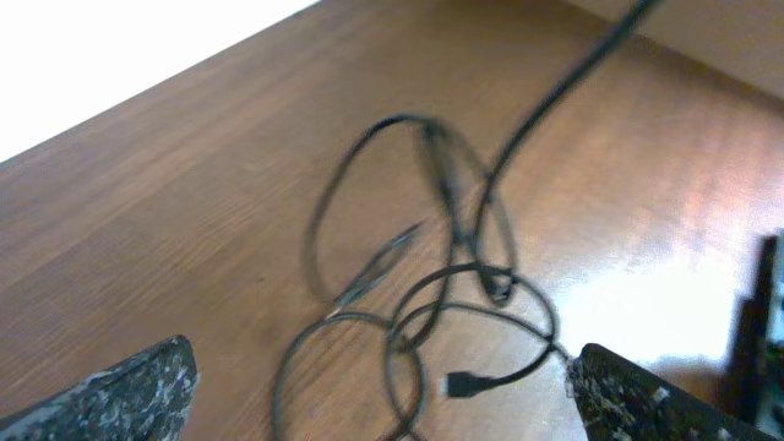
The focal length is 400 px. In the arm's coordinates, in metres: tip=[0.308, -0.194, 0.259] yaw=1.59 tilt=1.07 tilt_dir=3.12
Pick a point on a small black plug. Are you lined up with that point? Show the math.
Small black plug: pixel (463, 385)
Going straight down, the gripper lands: below the picture
Offset right in the picture ≈ 0.089 m
Offset up in the picture ≈ 0.057 m
Picture right, in the arm's axes = (cos(yaw), sin(yaw)) = (cos(1.59), sin(1.59)) = (-0.019, 1.000)
Picture up, in the arm's axes = (-sin(yaw), cos(yaw)) = (-1.000, -0.019)
Move = offset right × picture right + offset up × picture up = 0.089 × (-0.019, 1.000) + 0.057 × (-1.000, -0.019) = (-0.059, 0.088) m
Goal = tip + move = (0.308, -0.194) + (-0.059, 0.088) = (0.249, -0.106) m
Distance to move = √((-0.059)² + 0.088²) = 0.106 m
Lined up (within 0.02 m)? 0.106 ≥ 0.02, so no
